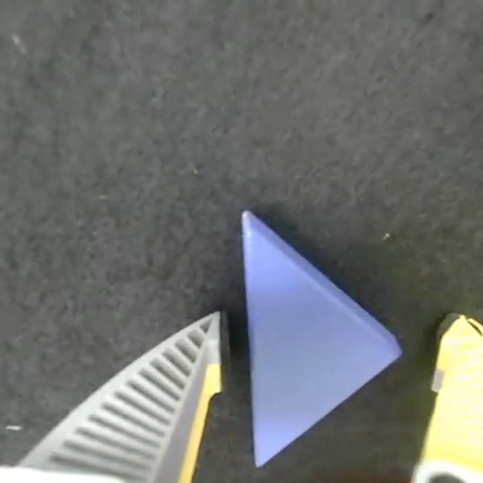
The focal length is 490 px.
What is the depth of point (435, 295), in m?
0.11
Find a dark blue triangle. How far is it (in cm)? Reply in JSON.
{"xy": [298, 340], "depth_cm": 11.1}
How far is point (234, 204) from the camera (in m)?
0.10
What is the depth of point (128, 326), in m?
0.11
